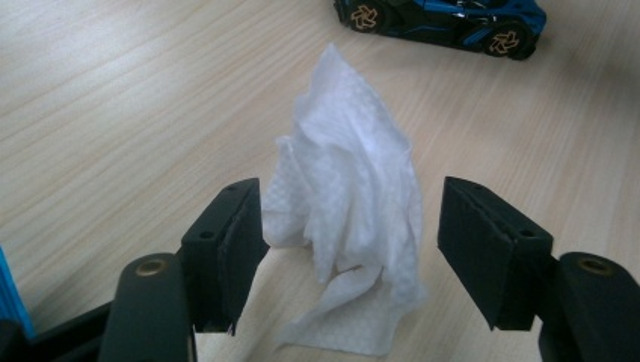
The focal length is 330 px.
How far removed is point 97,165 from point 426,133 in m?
0.162

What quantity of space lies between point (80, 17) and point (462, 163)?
0.235 meters

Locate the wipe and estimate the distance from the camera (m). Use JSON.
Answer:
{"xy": [350, 204], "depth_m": 0.107}

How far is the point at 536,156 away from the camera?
0.177 metres

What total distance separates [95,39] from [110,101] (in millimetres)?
50

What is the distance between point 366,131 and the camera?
0.332ft

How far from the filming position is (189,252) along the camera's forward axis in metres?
0.068

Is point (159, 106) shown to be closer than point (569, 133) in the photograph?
Yes

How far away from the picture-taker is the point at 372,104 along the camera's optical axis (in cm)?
9.6

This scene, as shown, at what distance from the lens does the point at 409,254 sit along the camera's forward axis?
107 mm

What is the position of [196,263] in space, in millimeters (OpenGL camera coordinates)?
(-26, -17, -68)

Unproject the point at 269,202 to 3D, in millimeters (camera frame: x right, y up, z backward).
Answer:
(-19, -8, -125)

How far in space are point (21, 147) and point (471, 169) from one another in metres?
0.215

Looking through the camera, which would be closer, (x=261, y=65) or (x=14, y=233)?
(x=14, y=233)

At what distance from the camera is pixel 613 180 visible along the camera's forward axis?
174mm

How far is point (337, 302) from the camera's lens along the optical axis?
0.382 feet

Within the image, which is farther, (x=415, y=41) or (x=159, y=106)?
(x=415, y=41)

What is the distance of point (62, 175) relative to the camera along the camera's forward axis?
0.470 feet
